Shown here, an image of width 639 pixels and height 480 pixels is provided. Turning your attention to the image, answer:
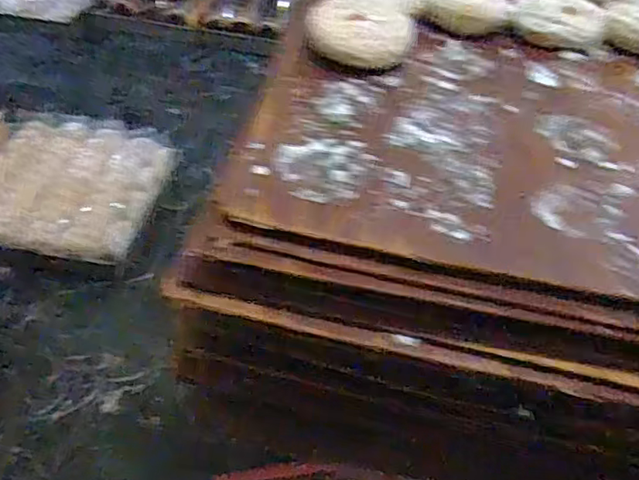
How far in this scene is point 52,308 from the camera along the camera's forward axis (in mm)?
1109

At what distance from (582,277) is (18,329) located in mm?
1027

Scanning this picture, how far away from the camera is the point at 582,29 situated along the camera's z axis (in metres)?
0.570

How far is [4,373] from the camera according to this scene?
39.73 inches

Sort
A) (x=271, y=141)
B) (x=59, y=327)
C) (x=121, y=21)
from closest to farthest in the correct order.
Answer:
(x=271, y=141) < (x=59, y=327) < (x=121, y=21)

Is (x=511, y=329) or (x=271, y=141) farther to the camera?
(x=271, y=141)

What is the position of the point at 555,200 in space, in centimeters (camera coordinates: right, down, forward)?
(16.0, -2.7, 40.3)

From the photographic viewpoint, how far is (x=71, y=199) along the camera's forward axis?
4.118ft

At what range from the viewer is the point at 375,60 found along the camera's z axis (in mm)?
497

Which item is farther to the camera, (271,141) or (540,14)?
(540,14)

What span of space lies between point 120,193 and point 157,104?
42.6cm

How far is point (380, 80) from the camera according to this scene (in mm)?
497

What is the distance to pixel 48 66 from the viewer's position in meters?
1.637

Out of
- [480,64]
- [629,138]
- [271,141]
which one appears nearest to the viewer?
[271,141]

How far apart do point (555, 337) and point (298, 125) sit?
230 millimetres

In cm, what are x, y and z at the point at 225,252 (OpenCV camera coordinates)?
(-6.1, 0.8, 37.4)

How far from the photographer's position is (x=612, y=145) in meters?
0.457

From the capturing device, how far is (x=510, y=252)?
14.35 inches

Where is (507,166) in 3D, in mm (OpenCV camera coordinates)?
(136, -54, 427)

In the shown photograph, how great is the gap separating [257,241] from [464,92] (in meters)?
0.237

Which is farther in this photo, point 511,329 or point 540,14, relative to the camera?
point 540,14

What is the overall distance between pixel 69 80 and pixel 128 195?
0.564 metres

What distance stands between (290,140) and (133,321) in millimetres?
812
